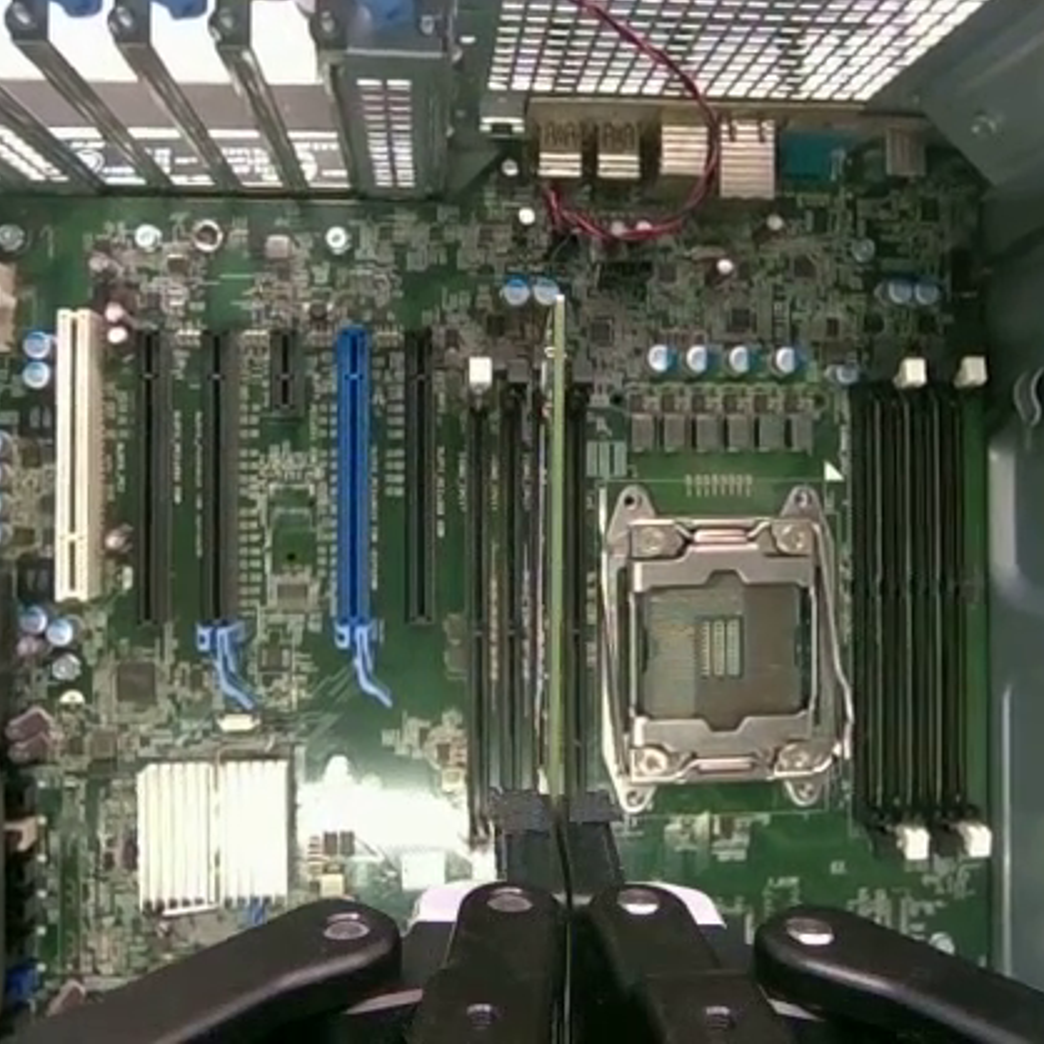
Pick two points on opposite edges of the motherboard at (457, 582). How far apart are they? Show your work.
Real size ≈ 30.6 cm
Endpoints: (21, 602), (982, 560)
Apparent size = sqrt((982 - 21)^2 + (602 - 560)^2) = 962 px
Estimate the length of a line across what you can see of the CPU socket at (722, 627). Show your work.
Real size ≈ 8.4 cm
Endpoints: (717, 517), (729, 781)
Apparent size = sqrt((729 - 717)^2 + (781 - 517)^2) = 264 px
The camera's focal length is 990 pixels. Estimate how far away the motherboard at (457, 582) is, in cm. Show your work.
Depth = focal length * real size / apparent size = 990 * 30.6 / 962 = 31.5 cm
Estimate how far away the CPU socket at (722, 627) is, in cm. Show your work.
Depth = focal length * real size / apparent size = 990 * 8.4 / 264 = 31.5 cm
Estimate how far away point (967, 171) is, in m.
0.330
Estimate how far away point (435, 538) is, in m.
0.311
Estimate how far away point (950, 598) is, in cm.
32.0
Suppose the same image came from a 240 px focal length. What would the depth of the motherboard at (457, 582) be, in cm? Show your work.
Depth = focal length * real size / apparent size = 240 * 30.6 / 962 = 7.6 cm
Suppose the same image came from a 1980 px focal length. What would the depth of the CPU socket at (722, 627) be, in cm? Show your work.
Depth = focal length * real size / apparent size = 1980 * 8.4 / 264 = 63.0 cm
